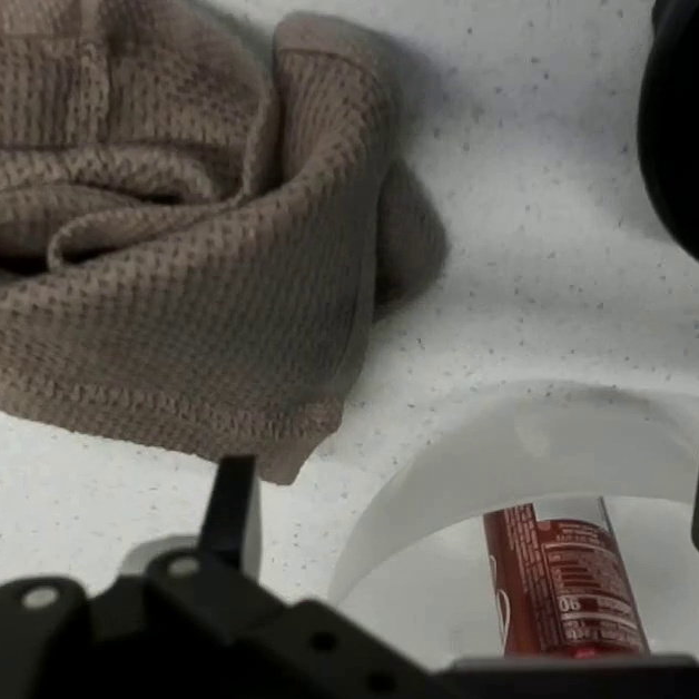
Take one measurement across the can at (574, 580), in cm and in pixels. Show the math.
True size ≈ 5.5 cm
Endpoints: (494, 594), (626, 572)
Size in the image = √((626 − 494)² + (594 − 572)²) = 134 px
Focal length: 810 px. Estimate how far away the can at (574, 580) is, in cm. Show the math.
Distance from the camera = focal length × true size / size in the image = 810 × 5.5 / 134 = 33.2 cm
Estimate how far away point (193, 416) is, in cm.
29.5
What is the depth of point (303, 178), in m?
0.209
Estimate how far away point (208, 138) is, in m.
0.276
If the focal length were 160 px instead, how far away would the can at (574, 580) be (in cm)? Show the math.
Distance from the camera = focal length × true size / size in the image = 160 × 5.5 / 134 = 6.6 cm
